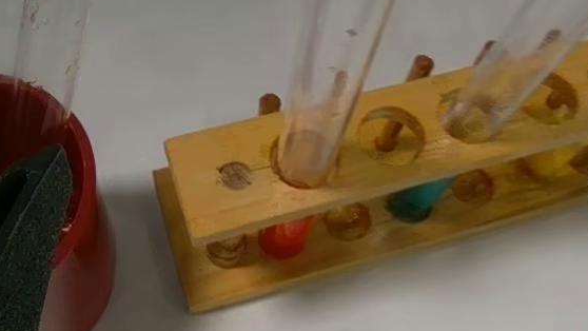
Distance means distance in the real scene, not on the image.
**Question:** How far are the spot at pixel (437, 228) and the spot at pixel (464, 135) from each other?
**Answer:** That's roughly 7.9 cm.

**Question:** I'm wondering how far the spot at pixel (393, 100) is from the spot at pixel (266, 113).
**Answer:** About 4.4 cm apart.

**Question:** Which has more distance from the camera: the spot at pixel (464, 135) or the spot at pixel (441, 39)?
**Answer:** The farther one is the spot at pixel (441, 39).

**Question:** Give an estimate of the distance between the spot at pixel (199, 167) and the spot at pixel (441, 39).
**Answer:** That's roughly 19.2 cm.

